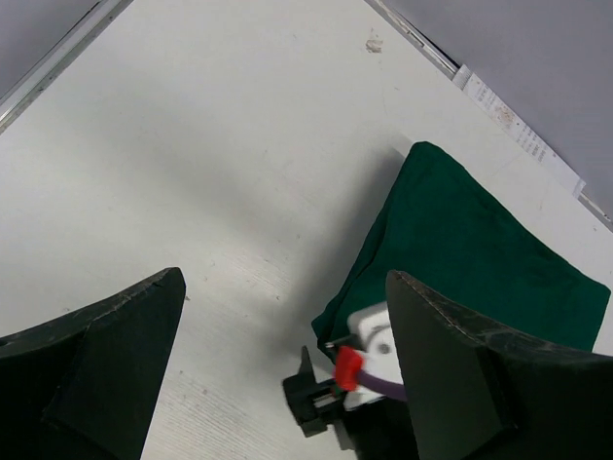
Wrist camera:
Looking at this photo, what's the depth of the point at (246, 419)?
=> 429mm.
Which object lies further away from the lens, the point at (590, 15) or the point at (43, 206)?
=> The point at (590, 15).
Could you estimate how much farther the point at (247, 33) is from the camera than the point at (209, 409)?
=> 76mm.
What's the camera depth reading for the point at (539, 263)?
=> 528mm.
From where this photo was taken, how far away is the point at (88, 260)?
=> 395mm.
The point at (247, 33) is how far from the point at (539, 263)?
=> 499mm.
